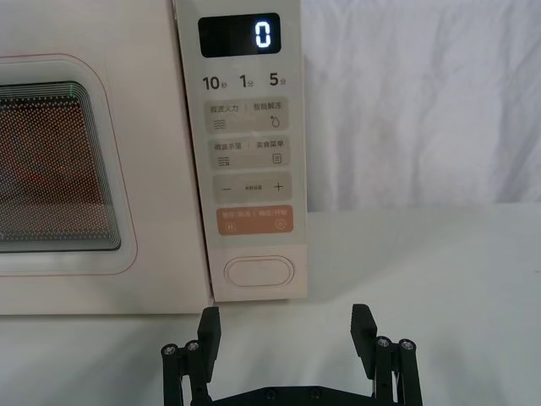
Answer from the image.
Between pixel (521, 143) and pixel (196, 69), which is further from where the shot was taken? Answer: Pixel (521, 143)
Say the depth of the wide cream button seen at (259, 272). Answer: About 10.7 in
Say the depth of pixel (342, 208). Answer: About 22.9 in
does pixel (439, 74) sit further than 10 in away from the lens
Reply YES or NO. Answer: YES
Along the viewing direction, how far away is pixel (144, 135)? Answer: About 9.3 in
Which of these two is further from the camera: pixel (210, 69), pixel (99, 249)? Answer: Pixel (99, 249)
